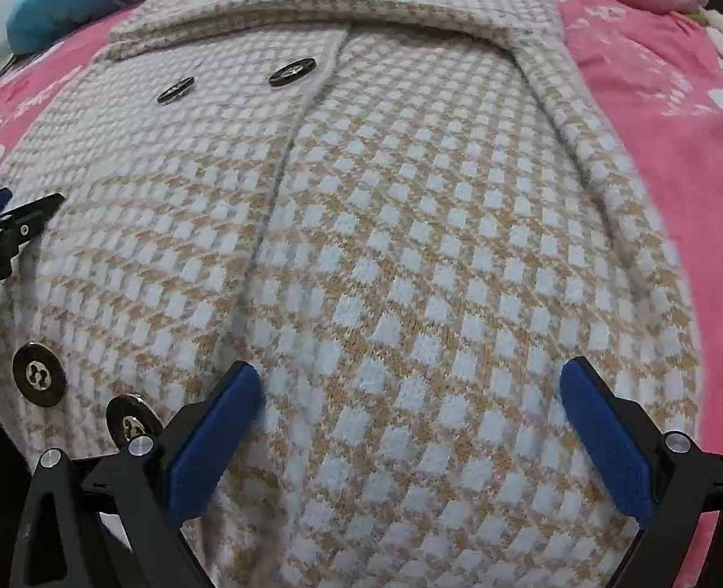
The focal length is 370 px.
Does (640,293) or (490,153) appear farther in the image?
(490,153)

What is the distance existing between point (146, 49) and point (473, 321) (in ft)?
1.159

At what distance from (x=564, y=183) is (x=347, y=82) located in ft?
0.421

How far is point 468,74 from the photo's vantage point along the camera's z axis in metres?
0.194

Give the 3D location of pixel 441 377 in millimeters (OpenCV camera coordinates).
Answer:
(23, 25, 107)

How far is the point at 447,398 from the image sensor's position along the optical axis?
4.09 inches

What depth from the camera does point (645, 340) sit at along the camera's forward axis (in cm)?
10.8

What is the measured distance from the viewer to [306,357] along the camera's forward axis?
11.3cm

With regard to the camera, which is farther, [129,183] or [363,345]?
[129,183]

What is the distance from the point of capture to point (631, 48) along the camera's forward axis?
28.5 centimetres

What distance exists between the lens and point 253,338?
0.121m

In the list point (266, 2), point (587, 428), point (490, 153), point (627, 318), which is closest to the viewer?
point (587, 428)

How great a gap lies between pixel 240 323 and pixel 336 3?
238mm

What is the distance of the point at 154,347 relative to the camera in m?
0.109

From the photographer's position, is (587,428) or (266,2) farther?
(266,2)

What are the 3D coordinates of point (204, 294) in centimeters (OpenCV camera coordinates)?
(-5.4, 0.1, 12.0)

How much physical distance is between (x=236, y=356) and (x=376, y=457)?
0.182 feet

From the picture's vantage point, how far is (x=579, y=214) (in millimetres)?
136

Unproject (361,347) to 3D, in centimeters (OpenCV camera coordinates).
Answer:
(0.0, 1.6, 11.0)

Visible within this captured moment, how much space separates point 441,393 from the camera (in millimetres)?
105

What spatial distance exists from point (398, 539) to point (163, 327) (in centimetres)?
9.8

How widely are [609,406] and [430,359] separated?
54 millimetres

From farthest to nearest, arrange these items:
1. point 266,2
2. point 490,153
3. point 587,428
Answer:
1. point 266,2
2. point 490,153
3. point 587,428
